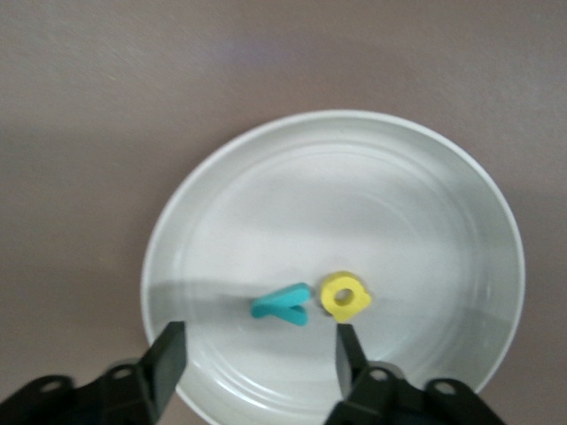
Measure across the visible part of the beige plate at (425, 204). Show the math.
True size ≈ 19.2 cm
Edges: (142, 304), (516, 226)
Apparent size = √((516 − 142)² + (304 − 226)²) = 382 px
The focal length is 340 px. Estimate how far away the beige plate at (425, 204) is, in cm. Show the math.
Depth = focal length × true size ÷ apparent size = 340 × 19.2 ÷ 382 = 17.1 cm
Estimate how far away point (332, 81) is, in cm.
17.5
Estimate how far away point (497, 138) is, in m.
0.18
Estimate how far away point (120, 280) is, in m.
0.20
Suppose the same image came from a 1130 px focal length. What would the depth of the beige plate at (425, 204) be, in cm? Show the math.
Depth = focal length × true size ÷ apparent size = 1130 × 19.2 ÷ 382 = 56.8 cm
